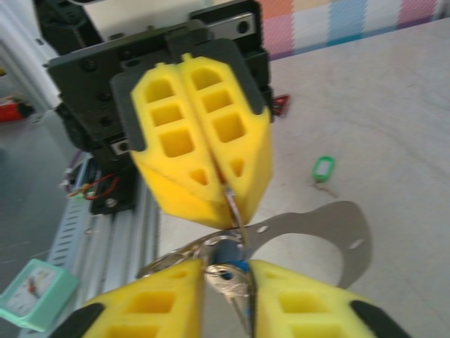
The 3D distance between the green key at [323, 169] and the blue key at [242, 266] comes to 31 centimetres.
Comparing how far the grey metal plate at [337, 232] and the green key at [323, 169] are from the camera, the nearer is the grey metal plate.
